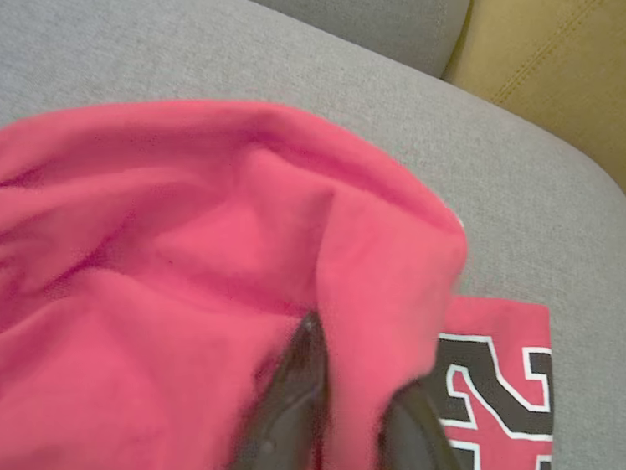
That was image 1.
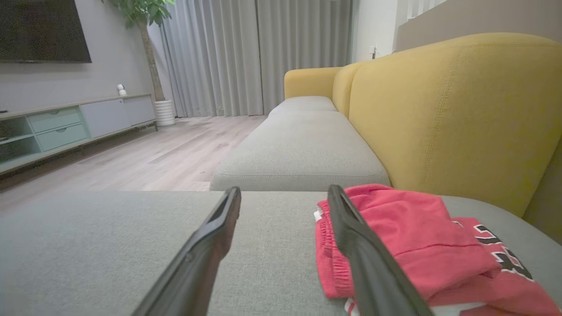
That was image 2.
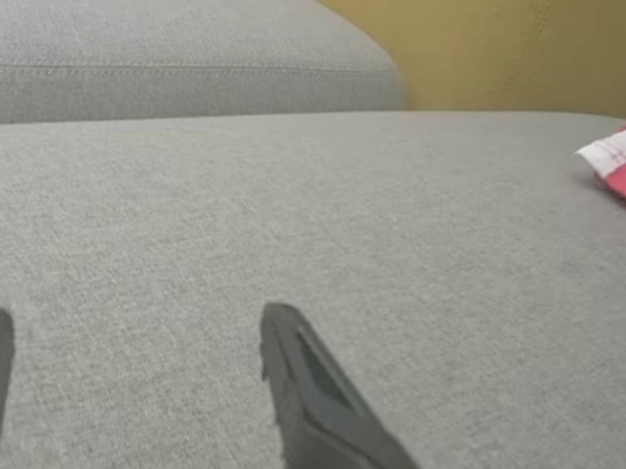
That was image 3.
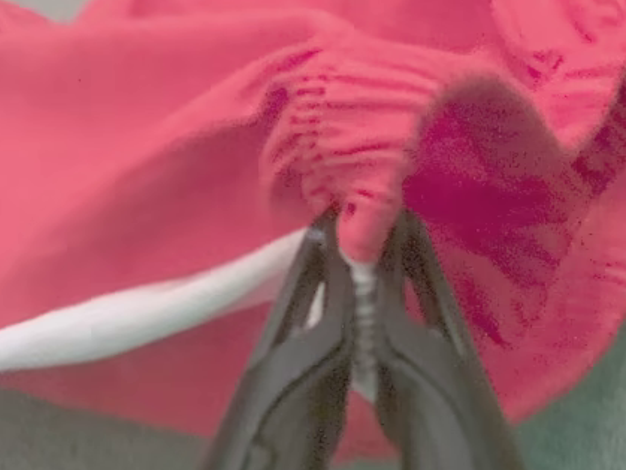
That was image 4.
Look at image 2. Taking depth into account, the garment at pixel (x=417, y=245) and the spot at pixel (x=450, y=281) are 3.5 cm apart.
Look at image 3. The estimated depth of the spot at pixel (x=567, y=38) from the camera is 73.0 cm.
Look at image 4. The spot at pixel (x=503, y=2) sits 18.5 cm from the camera.
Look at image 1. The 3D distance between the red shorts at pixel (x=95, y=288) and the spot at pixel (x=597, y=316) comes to 27.5 cm.
